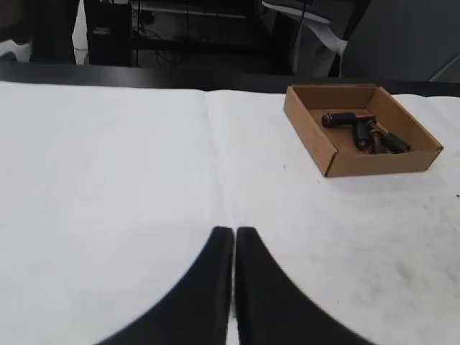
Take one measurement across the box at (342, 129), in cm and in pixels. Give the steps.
Physical span ≈ 16.7 cm
Endpoints: (296, 131), (425, 128)
Span in pixels = sqrt((425 - 296)^2 + (131 - 128)^2) = 129 px
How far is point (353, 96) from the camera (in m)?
0.550
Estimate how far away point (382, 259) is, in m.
0.344
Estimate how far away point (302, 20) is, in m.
1.264
